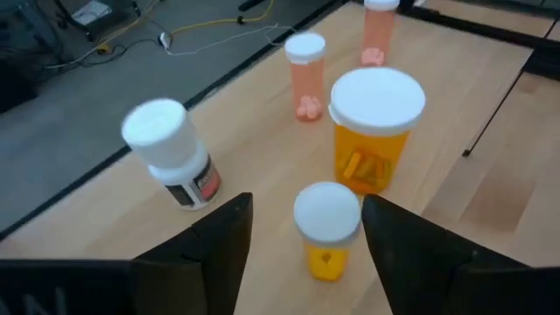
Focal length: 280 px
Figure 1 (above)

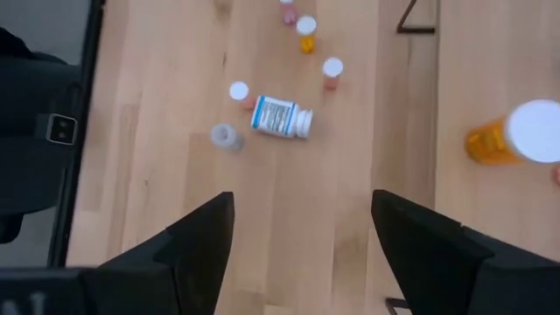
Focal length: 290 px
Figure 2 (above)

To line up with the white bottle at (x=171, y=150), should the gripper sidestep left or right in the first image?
left

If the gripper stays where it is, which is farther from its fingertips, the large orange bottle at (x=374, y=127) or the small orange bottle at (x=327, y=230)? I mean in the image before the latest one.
large orange bottle

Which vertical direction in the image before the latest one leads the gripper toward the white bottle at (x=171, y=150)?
up

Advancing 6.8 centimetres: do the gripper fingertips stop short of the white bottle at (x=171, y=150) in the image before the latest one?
Nope

